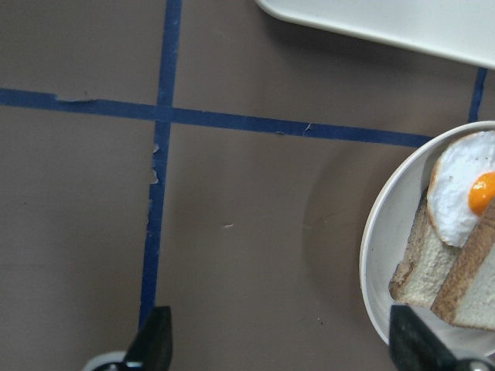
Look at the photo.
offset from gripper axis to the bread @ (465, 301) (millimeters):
right 140, down 33
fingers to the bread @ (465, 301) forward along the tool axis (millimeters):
88
